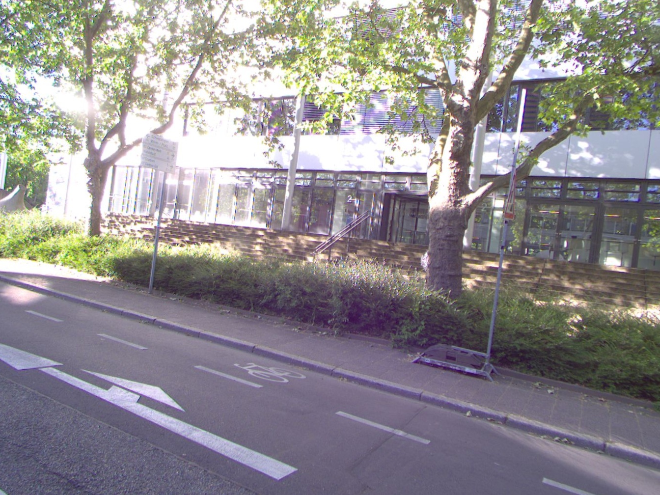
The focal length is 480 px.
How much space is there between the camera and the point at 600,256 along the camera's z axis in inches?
738

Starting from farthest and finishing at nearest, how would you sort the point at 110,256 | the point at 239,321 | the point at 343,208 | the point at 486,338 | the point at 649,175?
the point at 343,208
the point at 649,175
the point at 110,256
the point at 239,321
the point at 486,338

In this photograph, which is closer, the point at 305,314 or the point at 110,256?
the point at 305,314

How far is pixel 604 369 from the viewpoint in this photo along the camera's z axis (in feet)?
23.3

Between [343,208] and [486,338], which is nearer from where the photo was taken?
[486,338]

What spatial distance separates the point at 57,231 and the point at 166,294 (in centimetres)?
654

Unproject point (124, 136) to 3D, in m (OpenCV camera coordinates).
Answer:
(-6.55, -3.42, 15.06)

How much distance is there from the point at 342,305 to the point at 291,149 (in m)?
12.9

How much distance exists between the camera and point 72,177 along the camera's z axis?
27918 millimetres

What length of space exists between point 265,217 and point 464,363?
24.9 metres

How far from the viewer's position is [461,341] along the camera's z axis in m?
8.07

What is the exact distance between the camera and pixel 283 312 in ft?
32.6

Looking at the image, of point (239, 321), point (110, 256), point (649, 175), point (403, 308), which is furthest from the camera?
point (649, 175)

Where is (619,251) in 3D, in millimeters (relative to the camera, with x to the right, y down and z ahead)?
(11789, 158, 20745)

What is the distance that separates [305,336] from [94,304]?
14.0 feet

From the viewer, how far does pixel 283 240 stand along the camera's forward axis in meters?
19.4

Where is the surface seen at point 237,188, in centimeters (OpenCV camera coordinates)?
(-518, -318, 2695)

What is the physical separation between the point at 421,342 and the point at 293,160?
532 inches

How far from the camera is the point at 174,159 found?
36.6 ft

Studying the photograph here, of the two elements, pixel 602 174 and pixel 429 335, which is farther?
pixel 602 174

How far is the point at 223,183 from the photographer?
2746cm

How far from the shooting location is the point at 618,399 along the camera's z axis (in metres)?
6.90

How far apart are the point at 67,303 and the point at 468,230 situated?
309 inches
